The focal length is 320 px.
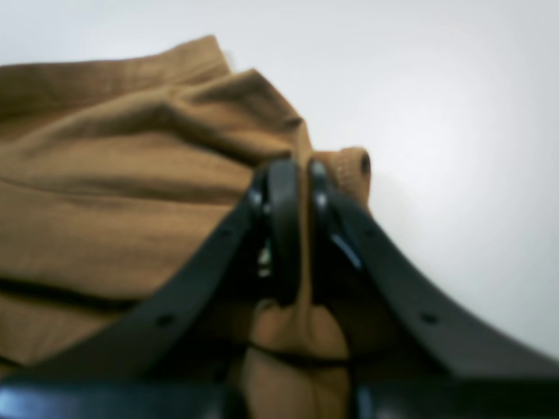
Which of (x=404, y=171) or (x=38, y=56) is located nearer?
(x=404, y=171)

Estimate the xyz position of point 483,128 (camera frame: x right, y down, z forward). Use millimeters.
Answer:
(87, -35, 130)

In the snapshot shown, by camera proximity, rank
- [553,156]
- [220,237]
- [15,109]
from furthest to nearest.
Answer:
[15,109], [553,156], [220,237]

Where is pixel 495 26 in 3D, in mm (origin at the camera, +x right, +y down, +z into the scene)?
(100, -84, 139)

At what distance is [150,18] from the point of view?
0.645 ft

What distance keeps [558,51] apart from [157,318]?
0.183m

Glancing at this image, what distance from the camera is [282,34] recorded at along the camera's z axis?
0.554ft

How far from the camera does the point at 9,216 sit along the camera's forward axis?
6.03 inches

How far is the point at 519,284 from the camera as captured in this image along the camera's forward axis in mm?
114

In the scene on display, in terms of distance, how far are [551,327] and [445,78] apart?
0.358 feet

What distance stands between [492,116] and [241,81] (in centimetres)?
11.0

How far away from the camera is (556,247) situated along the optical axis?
113mm

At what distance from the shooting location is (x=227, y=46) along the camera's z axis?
17.7cm

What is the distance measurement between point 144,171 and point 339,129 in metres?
0.091

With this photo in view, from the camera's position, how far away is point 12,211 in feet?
0.504

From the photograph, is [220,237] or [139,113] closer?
[220,237]

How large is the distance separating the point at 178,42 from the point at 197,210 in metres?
0.108

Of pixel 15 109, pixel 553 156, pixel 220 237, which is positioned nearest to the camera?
pixel 220 237

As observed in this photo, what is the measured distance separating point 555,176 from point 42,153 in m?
0.227

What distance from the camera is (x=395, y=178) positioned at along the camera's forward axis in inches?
5.35

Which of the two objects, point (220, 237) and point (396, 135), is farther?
point (396, 135)

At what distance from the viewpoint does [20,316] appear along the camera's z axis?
143 millimetres

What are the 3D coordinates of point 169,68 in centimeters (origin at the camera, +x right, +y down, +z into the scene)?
(-5.4, -7.0, 16.2)
